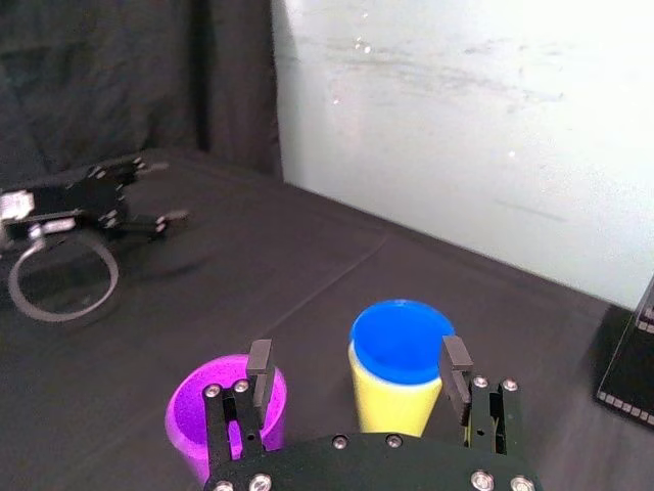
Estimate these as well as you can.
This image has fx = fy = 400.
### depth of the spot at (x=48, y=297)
~430 mm.

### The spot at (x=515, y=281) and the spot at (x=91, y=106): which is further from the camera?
The spot at (x=91, y=106).

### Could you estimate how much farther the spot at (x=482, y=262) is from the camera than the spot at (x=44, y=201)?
~114 mm.

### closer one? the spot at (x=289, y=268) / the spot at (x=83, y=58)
The spot at (x=289, y=268).

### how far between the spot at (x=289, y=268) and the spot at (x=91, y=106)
~552 mm.

